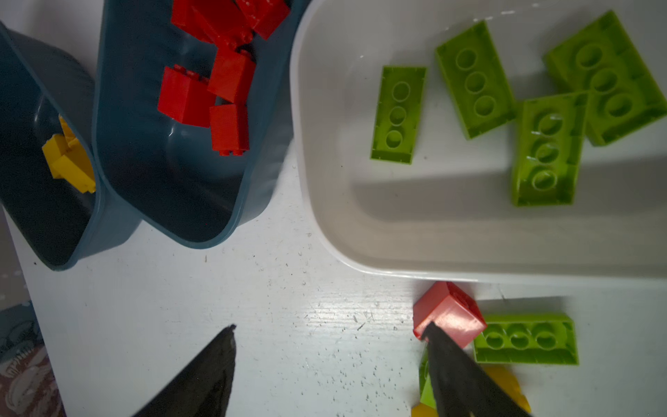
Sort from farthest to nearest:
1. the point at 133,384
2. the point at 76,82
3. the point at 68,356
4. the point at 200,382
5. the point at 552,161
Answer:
the point at 68,356, the point at 133,384, the point at 76,82, the point at 552,161, the point at 200,382

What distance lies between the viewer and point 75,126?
0.701ft

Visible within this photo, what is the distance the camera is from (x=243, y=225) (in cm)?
25.1

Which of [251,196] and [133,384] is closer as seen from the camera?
[251,196]

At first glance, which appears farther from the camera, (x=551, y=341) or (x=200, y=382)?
(x=551, y=341)

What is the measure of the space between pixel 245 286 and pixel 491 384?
245mm

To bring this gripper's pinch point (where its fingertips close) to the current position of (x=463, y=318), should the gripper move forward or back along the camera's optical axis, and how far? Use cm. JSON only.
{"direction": "forward", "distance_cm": 6.9}

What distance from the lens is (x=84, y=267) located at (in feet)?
1.160

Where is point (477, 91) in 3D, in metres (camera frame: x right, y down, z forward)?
(0.097, -0.072, 0.158)

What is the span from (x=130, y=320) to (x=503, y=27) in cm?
51.9

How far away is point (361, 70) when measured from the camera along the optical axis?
0.185 m

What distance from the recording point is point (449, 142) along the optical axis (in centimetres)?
17.6

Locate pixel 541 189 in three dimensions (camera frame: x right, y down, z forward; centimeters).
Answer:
(13.8, -0.9, 15.4)

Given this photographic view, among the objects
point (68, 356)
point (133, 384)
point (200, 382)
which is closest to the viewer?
point (200, 382)

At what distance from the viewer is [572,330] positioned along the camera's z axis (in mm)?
159

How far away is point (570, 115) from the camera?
143mm

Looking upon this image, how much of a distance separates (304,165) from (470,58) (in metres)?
0.129

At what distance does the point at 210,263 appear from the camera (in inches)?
10.71

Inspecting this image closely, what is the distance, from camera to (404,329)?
20.9 cm

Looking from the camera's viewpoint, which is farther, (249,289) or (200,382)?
(249,289)

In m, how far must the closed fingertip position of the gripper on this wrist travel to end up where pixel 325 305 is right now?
0.144

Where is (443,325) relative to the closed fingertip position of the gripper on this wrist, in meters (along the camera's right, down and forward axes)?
(0.081, 0.031, 0.074)

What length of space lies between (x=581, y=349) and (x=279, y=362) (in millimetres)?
265

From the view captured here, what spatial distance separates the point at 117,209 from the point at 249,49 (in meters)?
0.203

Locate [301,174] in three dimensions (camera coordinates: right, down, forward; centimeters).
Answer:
(-2.0, -1.8, 15.0)

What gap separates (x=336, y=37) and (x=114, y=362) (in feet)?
1.714

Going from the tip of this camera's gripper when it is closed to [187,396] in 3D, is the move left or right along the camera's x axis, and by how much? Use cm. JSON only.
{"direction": "left", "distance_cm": 3.8}
